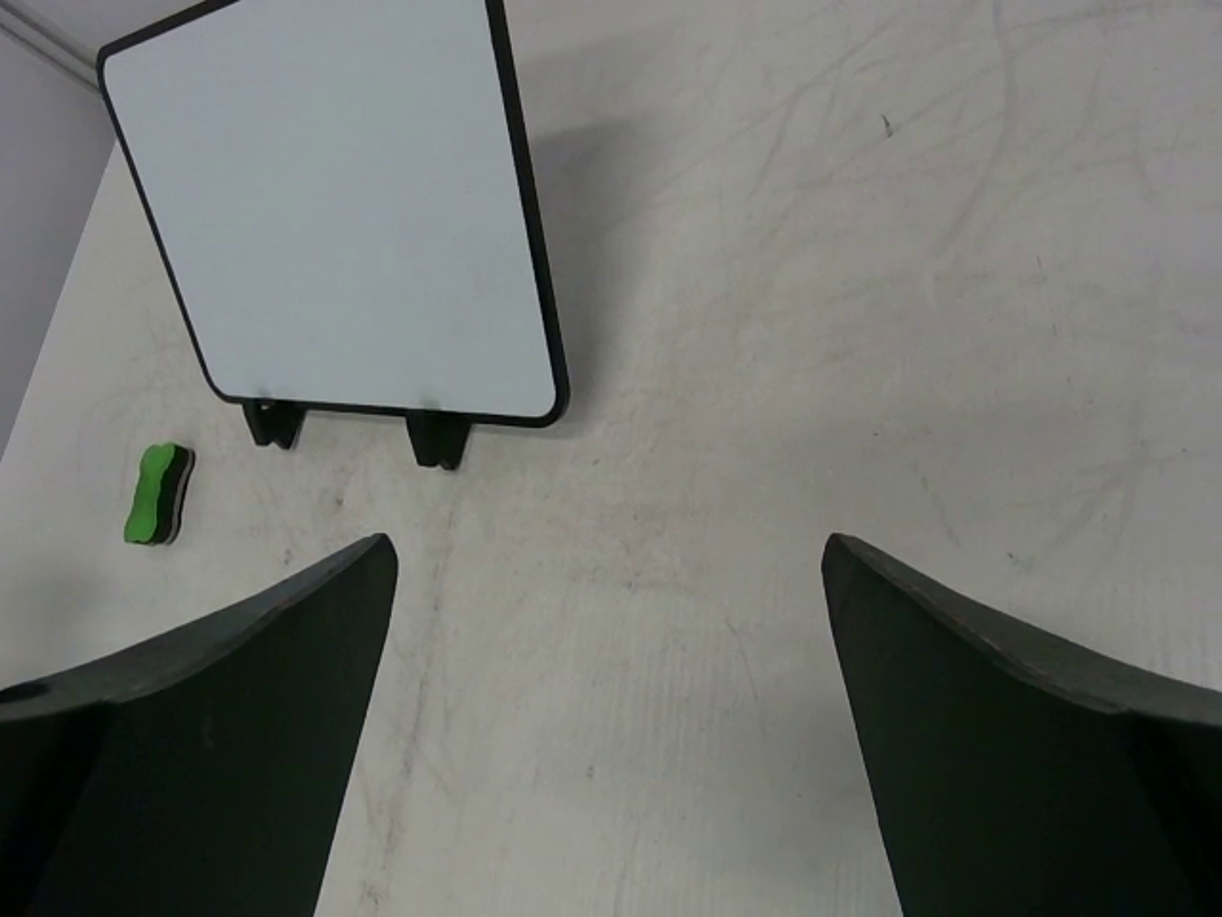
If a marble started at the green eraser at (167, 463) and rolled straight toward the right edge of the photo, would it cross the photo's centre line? yes
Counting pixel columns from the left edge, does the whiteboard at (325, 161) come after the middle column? no
